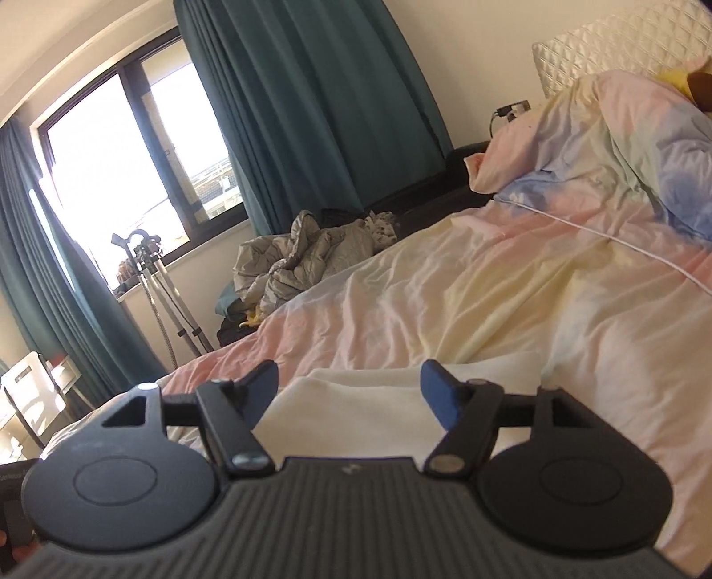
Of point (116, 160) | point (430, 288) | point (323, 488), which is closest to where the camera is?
point (323, 488)

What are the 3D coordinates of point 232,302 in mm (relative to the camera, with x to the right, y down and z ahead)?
(-550, 73, 1501)

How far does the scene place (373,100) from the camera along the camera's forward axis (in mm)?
1641

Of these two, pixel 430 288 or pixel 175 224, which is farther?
pixel 175 224

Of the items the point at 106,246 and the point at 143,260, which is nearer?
the point at 143,260

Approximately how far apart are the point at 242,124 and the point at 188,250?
77.3 cm

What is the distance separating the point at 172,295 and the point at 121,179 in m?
0.990

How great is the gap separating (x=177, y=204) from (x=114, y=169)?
55.3 cm

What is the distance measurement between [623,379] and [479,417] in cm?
25.8

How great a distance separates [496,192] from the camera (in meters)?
0.860

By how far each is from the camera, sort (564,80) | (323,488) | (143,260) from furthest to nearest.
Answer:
(143,260)
(564,80)
(323,488)

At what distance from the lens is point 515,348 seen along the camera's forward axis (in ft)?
1.238

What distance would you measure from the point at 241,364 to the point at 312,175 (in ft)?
4.146

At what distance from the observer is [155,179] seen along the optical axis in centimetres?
170.7

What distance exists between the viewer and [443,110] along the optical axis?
1687 mm

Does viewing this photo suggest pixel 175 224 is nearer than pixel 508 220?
No

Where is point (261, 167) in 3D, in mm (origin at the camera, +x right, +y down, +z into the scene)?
(-448, -609, 1583)

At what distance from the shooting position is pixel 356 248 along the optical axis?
1.317m

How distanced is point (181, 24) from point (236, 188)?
1.108 meters

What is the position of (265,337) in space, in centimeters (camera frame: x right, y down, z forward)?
(-18.1, 10.9, 69.7)

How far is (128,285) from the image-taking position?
175.0 cm

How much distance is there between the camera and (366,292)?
0.695 metres

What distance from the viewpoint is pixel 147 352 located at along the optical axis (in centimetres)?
178.1
